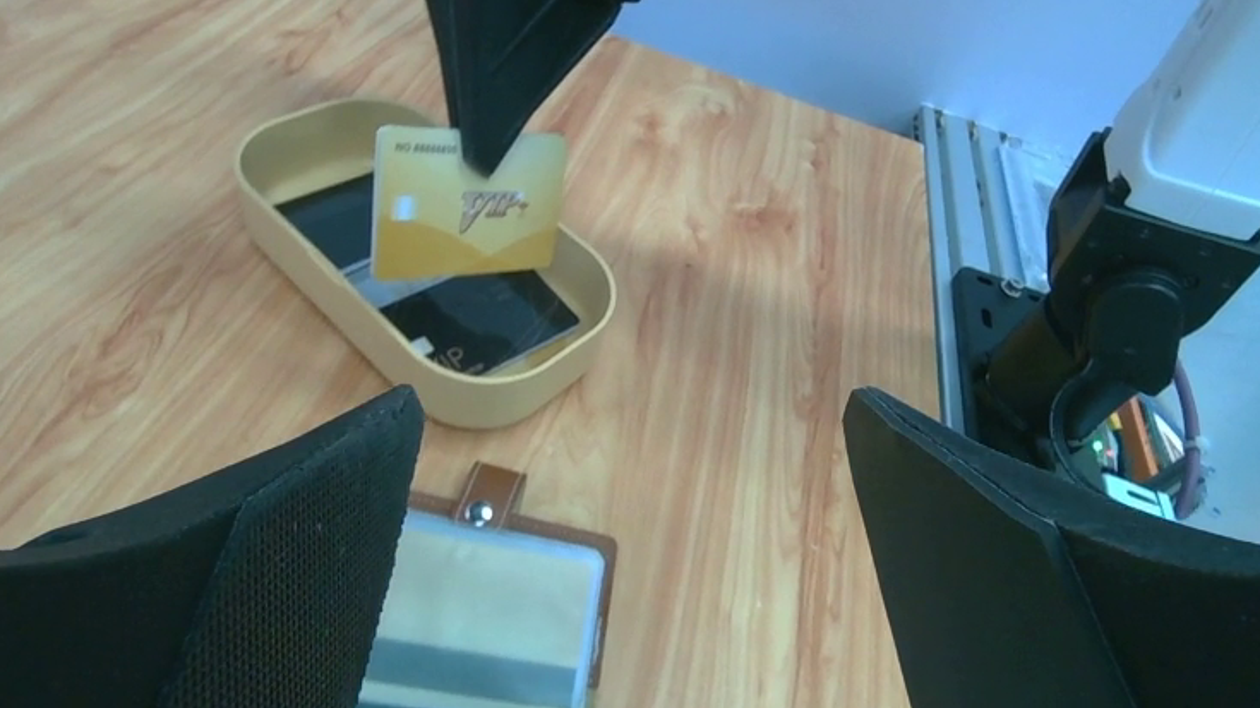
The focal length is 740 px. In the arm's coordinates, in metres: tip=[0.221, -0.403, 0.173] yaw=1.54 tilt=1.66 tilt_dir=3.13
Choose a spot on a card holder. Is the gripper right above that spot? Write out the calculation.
Card holder: pixel (494, 614)
Spot straight below the gripper: (547, 654)
Gap right in the image ≈ -0.019 m
Gap up in the image ≈ 0.009 m
Image right, in the arm's axes = (cos(yaw), sin(yaw)) = (cos(1.54), sin(1.54)) = (0.031, 1.000)
Image up, in the arm's axes = (-sin(yaw), cos(yaw)) = (-1.000, 0.031)
Move = gap right × image right + gap up × image up = -0.019 × (0.031, 1.000) + 0.009 × (-1.000, 0.031) = (-0.010, -0.019) m
Goal = tip + move = (0.221, -0.403) + (-0.010, -0.019) = (0.211, -0.422) m
Length of the move = √((-0.010)² + (-0.019)²) = 0.021 m
Lined up (within 0.02 m)? 0.021 ≥ 0.02, so no
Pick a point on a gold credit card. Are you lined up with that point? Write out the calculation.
Gold credit card: pixel (465, 222)
Spot straight below the gripper: (547, 654)
Gap right in the image ≈ -0.053 m
Gap up in the image ≈ 0.125 m
Image right, in the arm's axes = (cos(yaw), sin(yaw)) = (cos(1.54), sin(1.54)) = (0.031, 1.000)
Image up, in the arm's axes = (-sin(yaw), cos(yaw)) = (-1.000, 0.031)
Move = gap right × image right + gap up × image up = -0.053 × (0.031, 1.000) + 0.125 × (-1.000, 0.031) = (-0.127, -0.049) m
Goal = tip + move = (0.221, -0.403) + (-0.127, -0.049) = (0.094, -0.452) m
Length of the move = √((-0.127)² + (-0.049)²) = 0.136 m
Lined up (within 0.02 m)? 0.136 ≥ 0.02, so no
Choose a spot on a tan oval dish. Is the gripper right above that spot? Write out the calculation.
Tan oval dish: pixel (304, 153)
Spot straight below the gripper: (547, 654)
Gap right in the image ≈ -0.151 m
Gap up in the image ≈ 0.224 m
Image right, in the arm's axes = (cos(yaw), sin(yaw)) = (cos(1.54), sin(1.54)) = (0.031, 1.000)
Image up, in the arm's axes = (-sin(yaw), cos(yaw)) = (-1.000, 0.031)
Move = gap right × image right + gap up × image up = -0.151 × (0.031, 1.000) + 0.224 × (-1.000, 0.031) = (-0.229, -0.144) m
Goal = tip + move = (0.221, -0.403) + (-0.229, -0.144) = (-0.008, -0.547) m
Length of the move = √((-0.229)² + (-0.144)²) = 0.271 m
Lined up (within 0.02 m)? 0.271 ≥ 0.02, so no
